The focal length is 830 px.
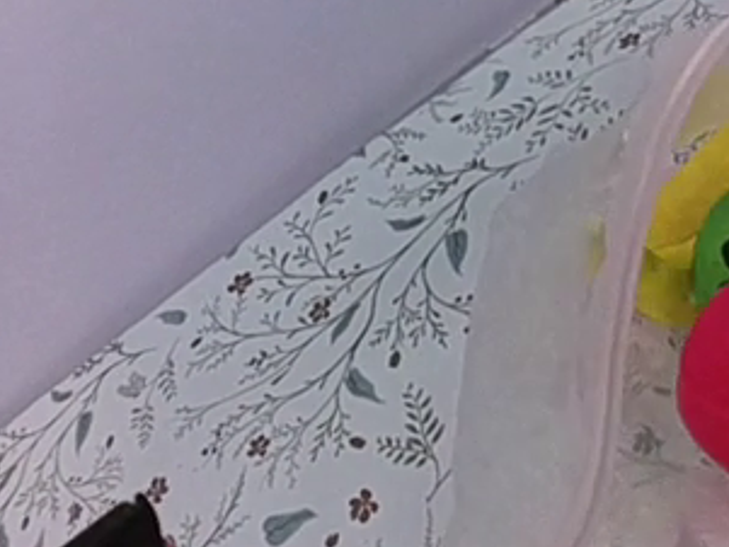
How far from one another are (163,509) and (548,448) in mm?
230

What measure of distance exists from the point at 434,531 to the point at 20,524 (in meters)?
0.304

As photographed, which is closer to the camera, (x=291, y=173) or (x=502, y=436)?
(x=502, y=436)

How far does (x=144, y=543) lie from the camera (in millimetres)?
100

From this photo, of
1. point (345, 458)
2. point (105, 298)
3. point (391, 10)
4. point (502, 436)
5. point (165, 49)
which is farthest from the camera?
point (105, 298)

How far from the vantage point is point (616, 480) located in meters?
0.346

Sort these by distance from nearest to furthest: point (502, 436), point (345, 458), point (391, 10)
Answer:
1. point (502, 436)
2. point (345, 458)
3. point (391, 10)

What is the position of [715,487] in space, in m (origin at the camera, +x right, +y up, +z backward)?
(0.144, -0.095, -0.320)

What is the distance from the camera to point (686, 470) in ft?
1.086

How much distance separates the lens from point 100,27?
46.5 centimetres

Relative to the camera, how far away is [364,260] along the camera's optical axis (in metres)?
0.499

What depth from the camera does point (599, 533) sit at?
339mm

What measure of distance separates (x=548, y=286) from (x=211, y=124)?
24.7 centimetres

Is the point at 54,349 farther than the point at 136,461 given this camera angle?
Yes

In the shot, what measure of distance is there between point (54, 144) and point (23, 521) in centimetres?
25.0

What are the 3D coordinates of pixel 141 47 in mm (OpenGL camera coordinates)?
(-140, 134, -483)

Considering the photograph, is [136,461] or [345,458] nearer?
[345,458]

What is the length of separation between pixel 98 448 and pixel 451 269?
260mm

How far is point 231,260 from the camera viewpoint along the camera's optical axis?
0.562 metres

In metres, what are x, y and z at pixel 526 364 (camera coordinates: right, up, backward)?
(0.079, -0.046, -0.404)

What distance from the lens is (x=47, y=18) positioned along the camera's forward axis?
17.69 inches

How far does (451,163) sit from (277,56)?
5.25 inches

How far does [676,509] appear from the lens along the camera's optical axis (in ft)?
1.063
